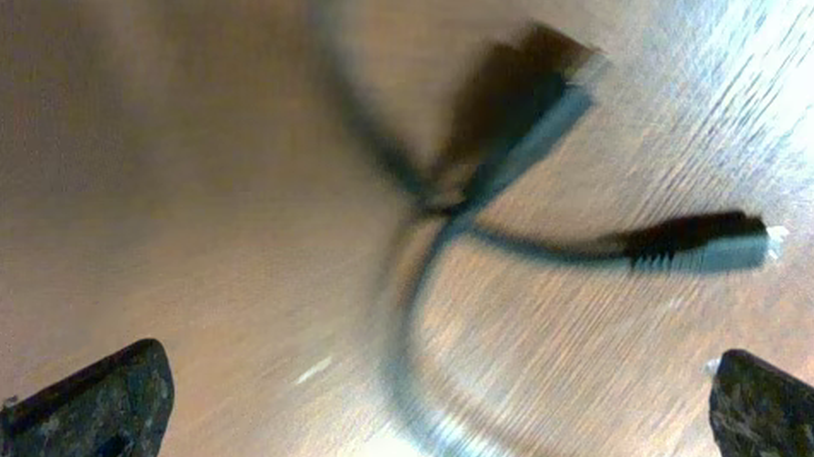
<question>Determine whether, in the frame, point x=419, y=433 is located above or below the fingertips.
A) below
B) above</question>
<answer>A</answer>
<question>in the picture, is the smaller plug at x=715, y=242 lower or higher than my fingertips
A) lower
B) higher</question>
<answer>B</answer>
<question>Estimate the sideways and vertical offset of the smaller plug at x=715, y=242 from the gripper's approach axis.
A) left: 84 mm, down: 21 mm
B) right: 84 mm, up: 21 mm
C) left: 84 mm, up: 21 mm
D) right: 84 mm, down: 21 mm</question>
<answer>D</answer>
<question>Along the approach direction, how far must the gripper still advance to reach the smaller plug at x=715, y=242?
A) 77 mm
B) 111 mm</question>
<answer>A</answer>
